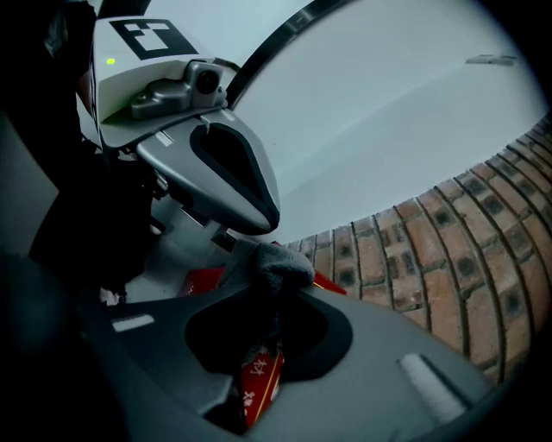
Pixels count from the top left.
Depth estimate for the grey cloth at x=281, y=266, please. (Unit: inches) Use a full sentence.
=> Relative to the camera, the grey cloth at x=281, y=266 sits at a depth of 3.9 inches.
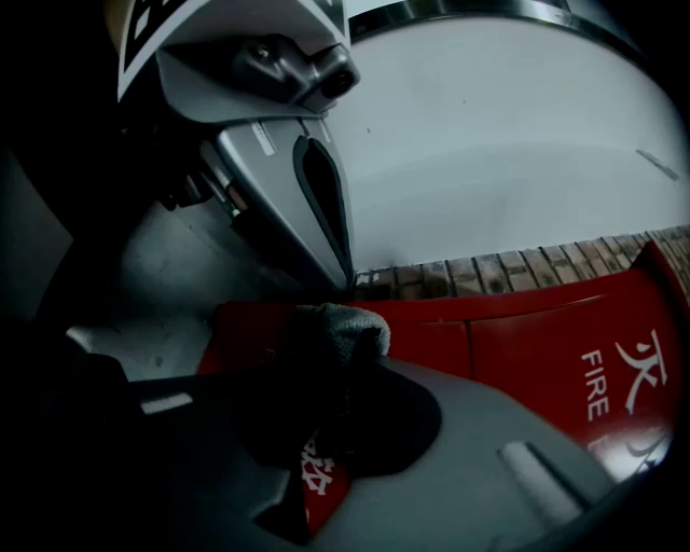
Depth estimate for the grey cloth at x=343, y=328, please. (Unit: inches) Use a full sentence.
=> Relative to the camera, the grey cloth at x=343, y=328 sits at a depth of 4.0 inches.
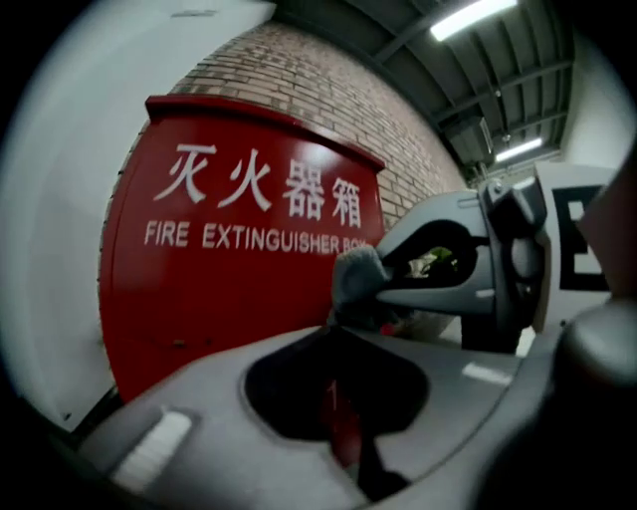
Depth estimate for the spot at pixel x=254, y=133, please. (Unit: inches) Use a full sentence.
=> Relative to the camera, the spot at pixel x=254, y=133 sits at a depth of 5.3 inches.
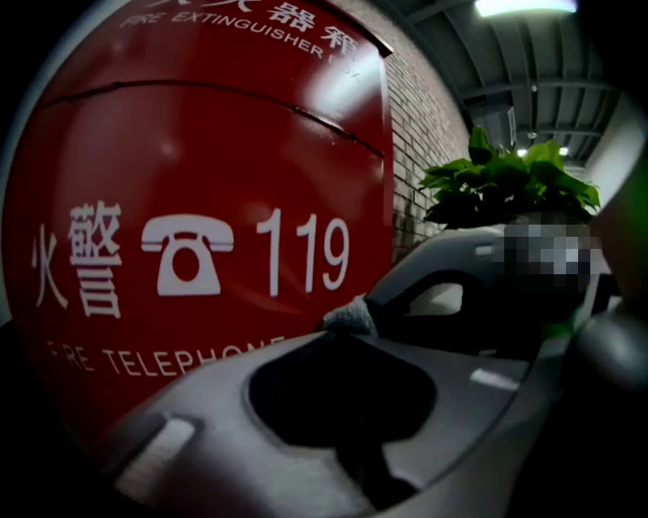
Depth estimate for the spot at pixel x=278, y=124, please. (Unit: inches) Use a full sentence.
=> Relative to the camera, the spot at pixel x=278, y=124 sits at a depth of 2.9 inches.
